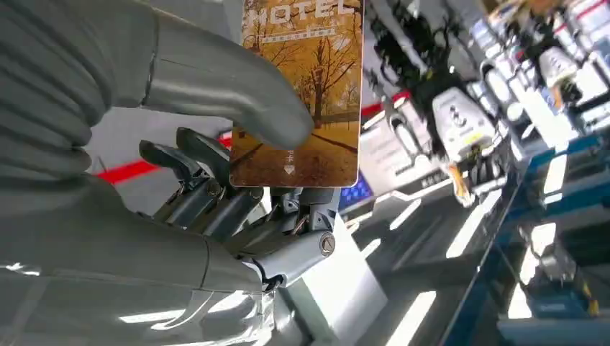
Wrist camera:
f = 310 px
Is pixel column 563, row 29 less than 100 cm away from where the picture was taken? No
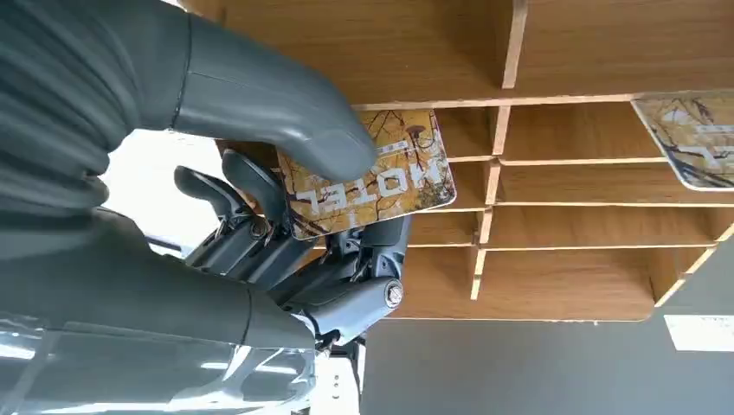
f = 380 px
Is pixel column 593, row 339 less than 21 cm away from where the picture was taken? No
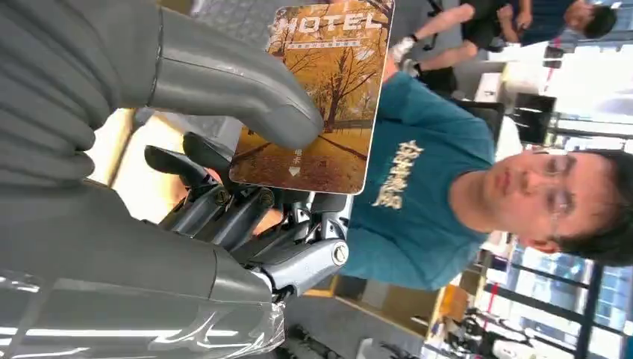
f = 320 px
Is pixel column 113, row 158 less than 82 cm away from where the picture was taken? Yes
